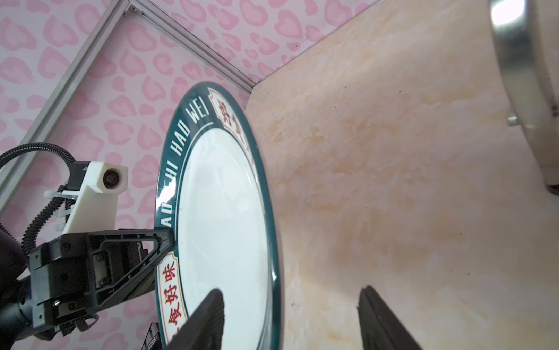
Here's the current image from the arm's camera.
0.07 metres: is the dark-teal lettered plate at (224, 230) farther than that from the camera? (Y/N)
Y
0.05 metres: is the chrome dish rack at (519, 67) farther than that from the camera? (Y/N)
Y
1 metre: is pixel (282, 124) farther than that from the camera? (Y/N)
N
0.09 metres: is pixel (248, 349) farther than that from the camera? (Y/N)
Y
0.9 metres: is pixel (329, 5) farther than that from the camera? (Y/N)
N
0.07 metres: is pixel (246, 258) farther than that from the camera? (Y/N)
Y
